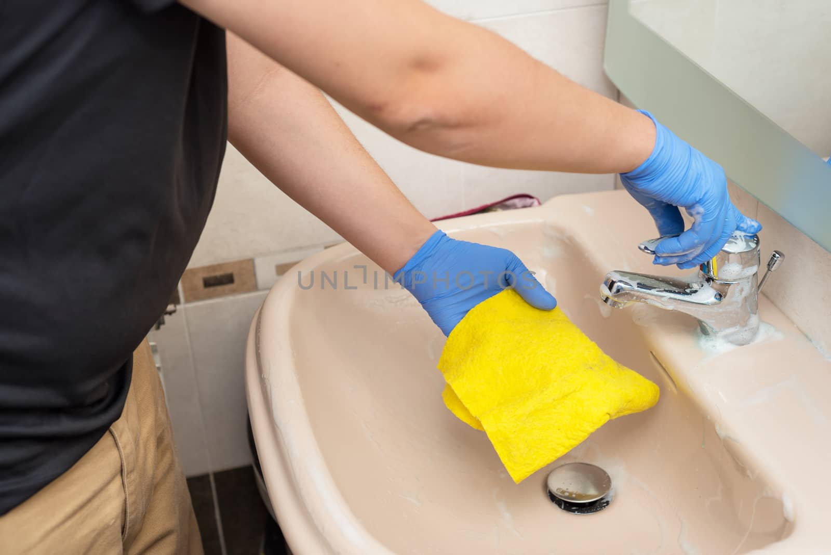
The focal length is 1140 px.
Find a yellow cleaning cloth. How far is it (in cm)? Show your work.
Location: (534, 382)
Endpoints: (444, 349), (645, 409)
Span in the image = √((645 - 444)² + (409 - 349)²) = 210 px
Actual span ≈ 19.5 cm
Depth = focal length × actual span / span in the image = 1140 × 19.5 / 210 = 105.9 cm
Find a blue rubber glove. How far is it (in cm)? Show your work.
Location: (466, 277)
Endpoints: (394, 274), (556, 301)
Span in the image = √((556 - 394)² + (301 - 274)²) = 164 px
Actual span ≈ 16.4 cm
Depth = focal length × actual span / span in the image = 1140 × 16.4 / 164 = 114.0 cm
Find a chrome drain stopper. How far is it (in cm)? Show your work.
Location: (579, 488)
Endpoints: (547, 483), (610, 492)
Span in the image = √((610 - 547)² + (492 - 483)²) = 64 px
Actual span ≈ 6.2 cm
Depth = focal length × actual span / span in the image = 1140 × 6.2 / 64 = 110.4 cm
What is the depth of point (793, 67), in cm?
106.8
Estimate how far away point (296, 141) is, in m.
1.084
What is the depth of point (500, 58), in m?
0.817
